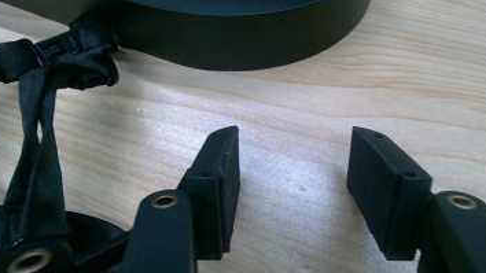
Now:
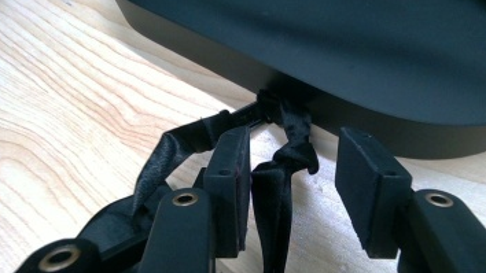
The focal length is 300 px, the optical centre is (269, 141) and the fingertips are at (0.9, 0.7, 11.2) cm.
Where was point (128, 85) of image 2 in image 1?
out of view
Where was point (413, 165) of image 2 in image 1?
[240, 76]
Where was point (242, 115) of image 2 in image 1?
[51, 46]
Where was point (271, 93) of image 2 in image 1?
[87, 21]
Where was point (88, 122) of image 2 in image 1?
out of view
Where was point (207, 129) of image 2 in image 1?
out of view
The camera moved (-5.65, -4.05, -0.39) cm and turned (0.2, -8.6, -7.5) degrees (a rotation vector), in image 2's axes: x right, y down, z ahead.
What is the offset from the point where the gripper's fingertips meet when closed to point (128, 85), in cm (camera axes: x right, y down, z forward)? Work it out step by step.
Match in image 1: out of view, so can't triangulate
Estimated depth ~ 17.9 cm
Right of the camera = (x - centre x) * depth / focal length = (128 - 269) * 17.9 / 300 = -8.4 cm
Down from the camera = (y - centre y) * depth / focal length = (85 - 141) * 17.9 / 300 = -3.3 cm
Offset = (right, down, depth) - fingertips = (-8.4, -3.3, 17.9) - (0.9, 0.7, 11.2) = (-9.3, -4.0, 6.7) cm
Between the fingers? no
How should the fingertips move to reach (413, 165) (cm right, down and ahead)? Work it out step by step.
Match in image 1: (240, 76)
Lens distortion: small
With the camera's turn undone = (240, 76) rotated by (-0.2, 8.6, 7.5) degrees = (294, 77)
Disparity in x = 294 - 413 = -119 px
Pixels from centre = 294 - 269 = 25 px
Depth = (focal length * move right - pixels from centre * move ahead) / disparity = (300 * (-5.65) - 25 * (-0.39)) / (-119) = (-1695 - (-9.75)) / (-119) = -1685.25 / (-119) = 14.2 cm
Right of the camera = (x - centre x) * depth / focal length = (413 - 269) * 14.2 / 300 = 6.8 cm
Down from the camera = (y - centre y) * depth / focal length = (165 - 141) * 14.2 / 300 = 1.1 cm
Offset = (right, down, depth) - fingertips = (6.8, 1.1, 14.2) - (0.9, 0.7, 11.2) = (5.9, 0.4, 3.0) cm
Between the fingers? no
